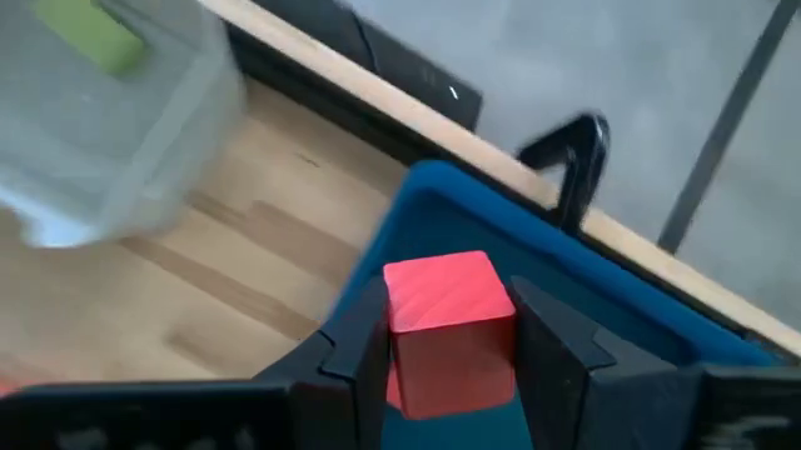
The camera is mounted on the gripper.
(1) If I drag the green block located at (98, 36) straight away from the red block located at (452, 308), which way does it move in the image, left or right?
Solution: Left.
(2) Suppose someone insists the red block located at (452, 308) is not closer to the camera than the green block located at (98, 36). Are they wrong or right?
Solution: Wrong.
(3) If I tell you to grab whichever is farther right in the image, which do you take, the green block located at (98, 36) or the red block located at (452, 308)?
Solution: The red block.
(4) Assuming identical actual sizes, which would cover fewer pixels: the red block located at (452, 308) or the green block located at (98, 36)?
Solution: The green block.
